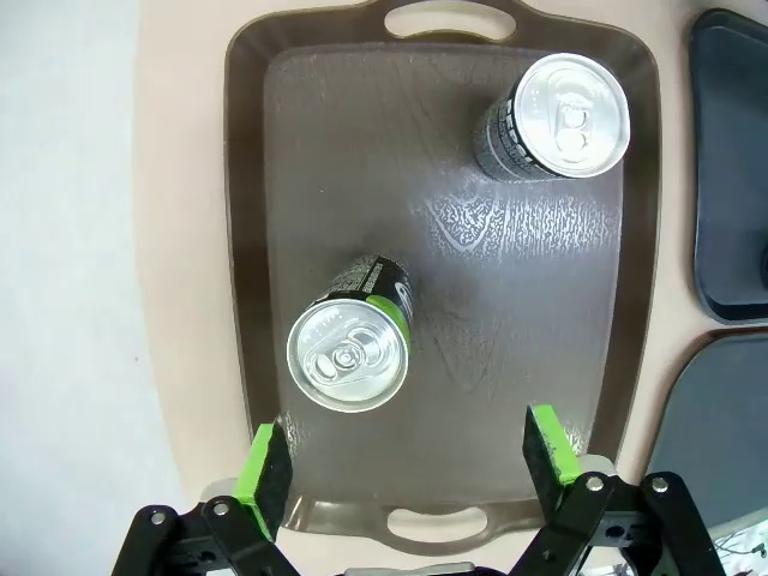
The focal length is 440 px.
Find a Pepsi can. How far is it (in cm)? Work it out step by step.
Location: (348, 349)
Opposite edges: (289, 334), (409, 334)
Size in the image = 409 - 289 = 120 px
Actual size ~ 5.0 cm
Depth = focal length * actual size / size in the image = 440 * 5.0 / 120 = 18.3 cm
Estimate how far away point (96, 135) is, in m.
0.276
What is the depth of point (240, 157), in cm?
26.2
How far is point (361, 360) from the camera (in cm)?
18.1
